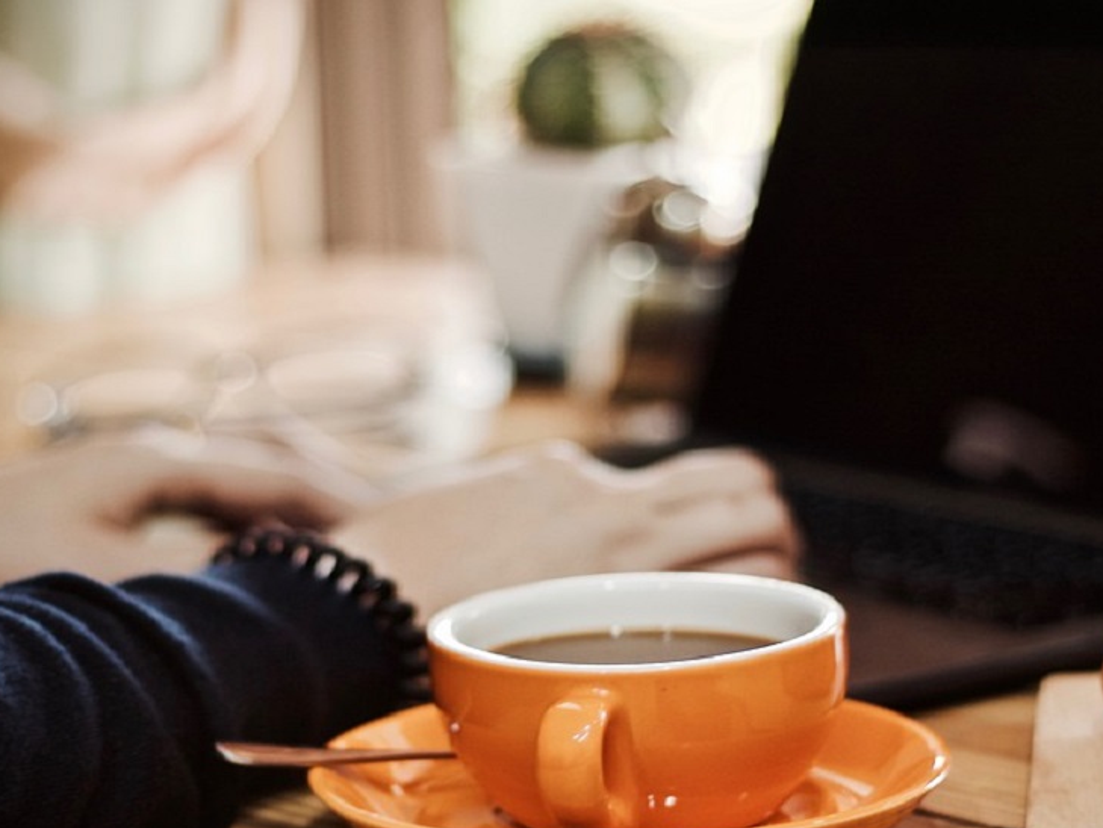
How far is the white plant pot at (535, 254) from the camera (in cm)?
134.7
